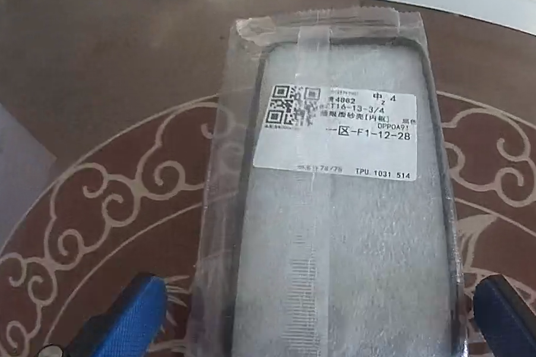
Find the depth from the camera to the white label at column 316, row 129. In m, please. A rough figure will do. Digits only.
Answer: 0.13
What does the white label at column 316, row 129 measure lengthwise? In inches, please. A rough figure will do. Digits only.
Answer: 2
